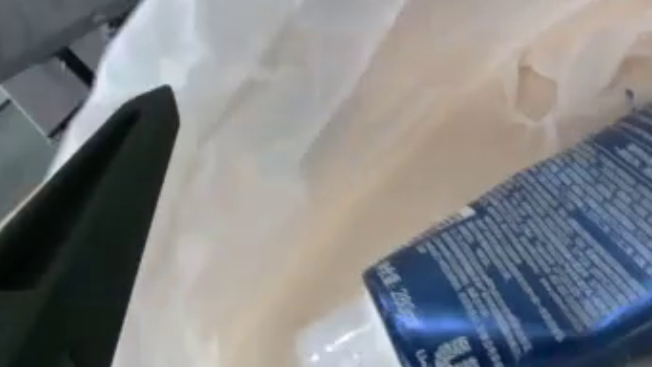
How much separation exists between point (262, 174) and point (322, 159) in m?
0.036

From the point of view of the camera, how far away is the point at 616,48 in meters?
0.270

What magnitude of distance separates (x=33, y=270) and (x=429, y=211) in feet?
0.693

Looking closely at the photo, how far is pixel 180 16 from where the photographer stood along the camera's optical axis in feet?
0.611

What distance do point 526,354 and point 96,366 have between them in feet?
0.384

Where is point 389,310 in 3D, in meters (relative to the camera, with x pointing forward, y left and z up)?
(0.184, -0.019, -0.037)

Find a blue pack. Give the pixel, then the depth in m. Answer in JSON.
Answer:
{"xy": [591, 262], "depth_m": 0.178}

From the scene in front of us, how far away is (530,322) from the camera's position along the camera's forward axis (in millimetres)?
172

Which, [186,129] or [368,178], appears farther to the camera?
[368,178]

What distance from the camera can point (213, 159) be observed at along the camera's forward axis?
20.6 centimetres

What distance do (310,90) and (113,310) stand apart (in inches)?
5.76

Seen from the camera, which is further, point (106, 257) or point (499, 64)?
point (499, 64)

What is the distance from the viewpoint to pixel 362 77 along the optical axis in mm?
245

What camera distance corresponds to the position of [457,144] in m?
0.296

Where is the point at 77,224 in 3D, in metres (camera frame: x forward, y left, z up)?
(0.091, 0.034, -0.006)

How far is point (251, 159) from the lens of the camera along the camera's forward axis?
222 mm

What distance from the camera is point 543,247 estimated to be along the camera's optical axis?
187 millimetres

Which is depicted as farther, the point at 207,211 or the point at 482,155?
the point at 482,155
